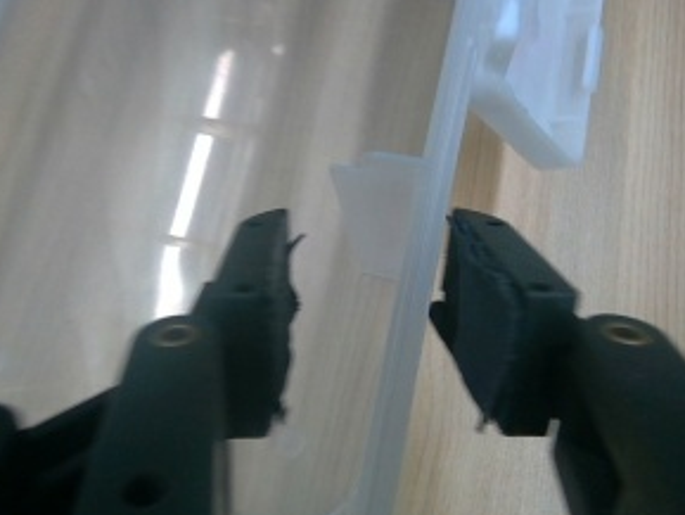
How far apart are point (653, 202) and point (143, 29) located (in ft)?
0.741

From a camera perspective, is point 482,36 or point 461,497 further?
point 461,497

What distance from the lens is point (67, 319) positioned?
20.4cm

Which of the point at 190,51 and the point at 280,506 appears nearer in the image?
the point at 280,506

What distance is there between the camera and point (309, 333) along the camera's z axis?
7.57 inches

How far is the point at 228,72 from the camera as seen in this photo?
0.223 meters

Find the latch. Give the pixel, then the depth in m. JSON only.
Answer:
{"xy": [543, 77], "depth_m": 0.136}

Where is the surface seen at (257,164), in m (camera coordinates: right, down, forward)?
(-0.035, -0.038, 0.211)

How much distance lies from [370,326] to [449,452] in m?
0.051

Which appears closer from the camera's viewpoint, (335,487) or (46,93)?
(335,487)

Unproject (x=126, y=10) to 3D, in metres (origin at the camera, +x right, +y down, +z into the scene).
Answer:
(-0.100, -0.114, 0.237)

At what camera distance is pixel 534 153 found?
0.149 m

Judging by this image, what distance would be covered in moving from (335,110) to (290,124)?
2.0cm

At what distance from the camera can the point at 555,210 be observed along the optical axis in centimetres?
19.5

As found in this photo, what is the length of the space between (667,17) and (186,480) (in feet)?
0.810

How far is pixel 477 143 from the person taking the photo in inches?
8.05

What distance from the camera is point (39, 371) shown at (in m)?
0.200

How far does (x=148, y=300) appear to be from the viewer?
20.2 centimetres
